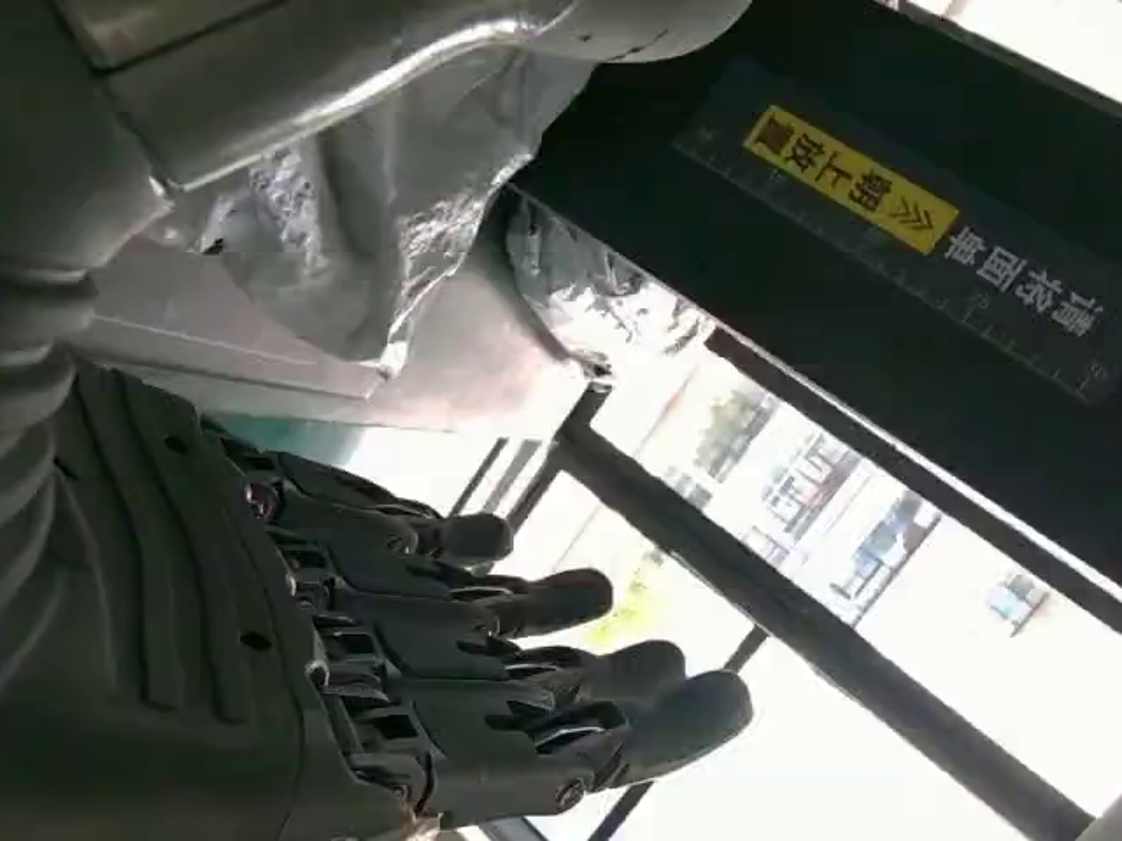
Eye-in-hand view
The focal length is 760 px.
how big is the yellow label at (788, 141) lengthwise Somewhere around 0.091 meters.
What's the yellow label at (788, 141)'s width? Probably around 0.023 meters.
